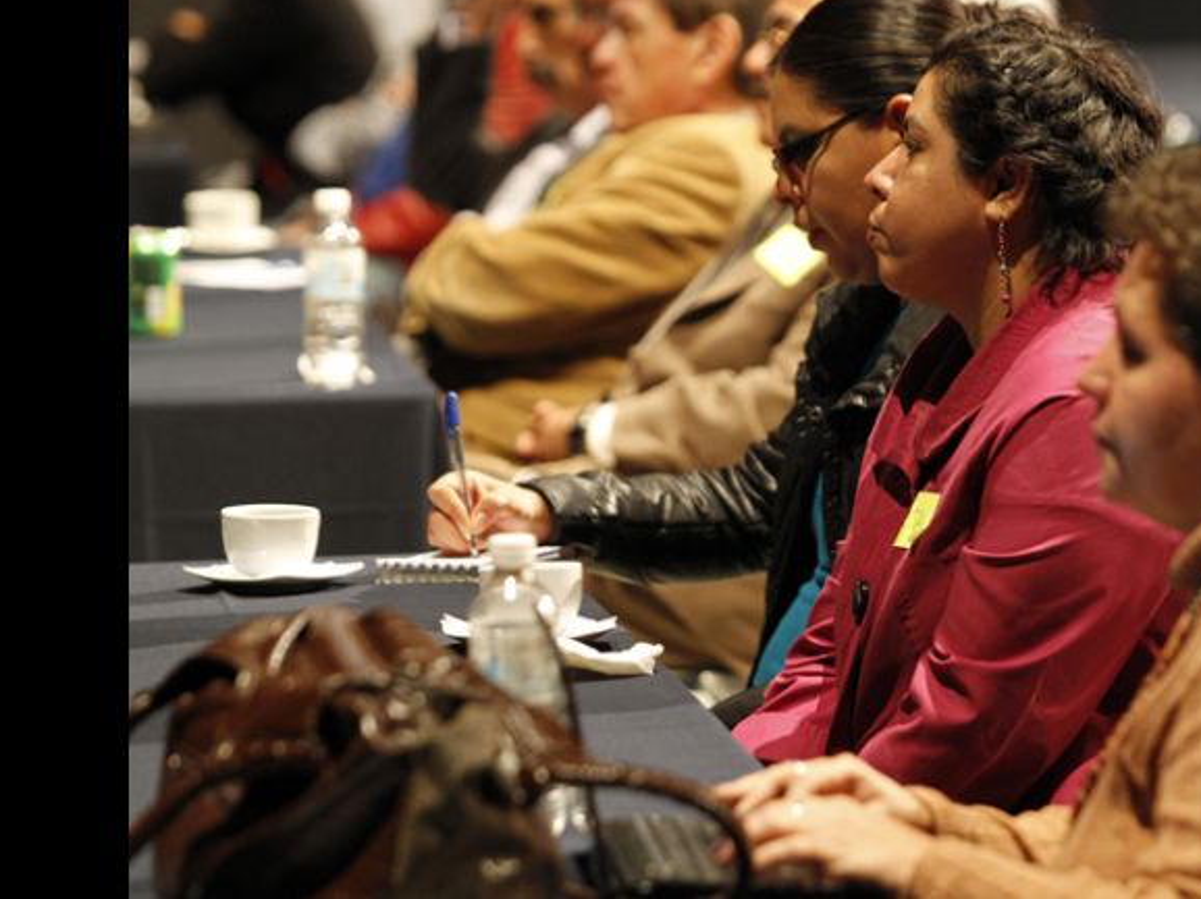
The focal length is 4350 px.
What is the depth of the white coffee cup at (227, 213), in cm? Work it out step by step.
Edge pixels: (184, 210), (260, 210)
Actual span: about 16.9 cm
Apparent span = 260 - 184 = 76 px
Depth = focal length * actual span / apparent span = 4350 * 16.9 / 76 = 967.3 cm
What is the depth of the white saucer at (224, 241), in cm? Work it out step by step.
Edge pixels: (183, 242), (277, 238)
Actual span: about 20.6 cm
Apparent span = sqrt((277 - 183)^2 + (242 - 238)^2) = 94 px
Depth = focal length * actual span / apparent span = 4350 * 20.6 / 94 = 953.3 cm
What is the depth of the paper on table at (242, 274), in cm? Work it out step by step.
Edge pixels: (180, 274), (305, 274)
Actual span: about 25.1 cm
Apparent span = 305 - 180 = 125 px
Depth = focal length * actual span / apparent span = 4350 * 25.1 / 125 = 873.5 cm
